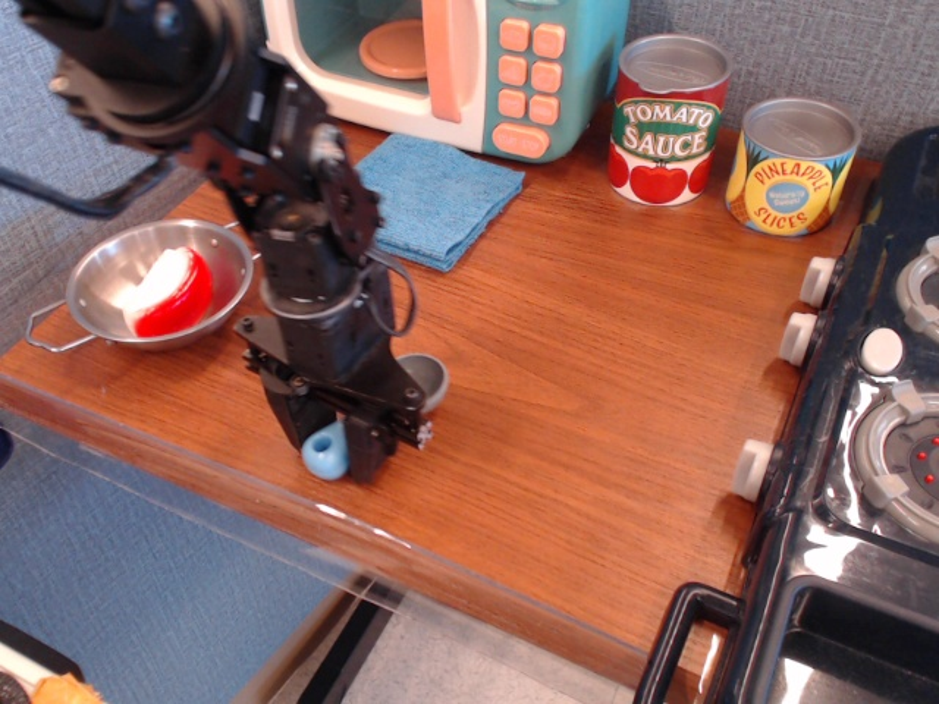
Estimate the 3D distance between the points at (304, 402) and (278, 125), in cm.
17.7
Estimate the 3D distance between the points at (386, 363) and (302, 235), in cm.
8.0
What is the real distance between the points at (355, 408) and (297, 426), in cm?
4.4
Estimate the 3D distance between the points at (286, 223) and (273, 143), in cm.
5.6
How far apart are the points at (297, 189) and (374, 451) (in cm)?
14.0
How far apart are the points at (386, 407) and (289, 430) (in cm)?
6.2
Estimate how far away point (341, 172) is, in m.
0.325
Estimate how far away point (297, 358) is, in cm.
38.8
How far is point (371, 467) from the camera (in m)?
0.409
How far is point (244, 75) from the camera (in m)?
0.242
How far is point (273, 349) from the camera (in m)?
0.402
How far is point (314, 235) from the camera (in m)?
0.333
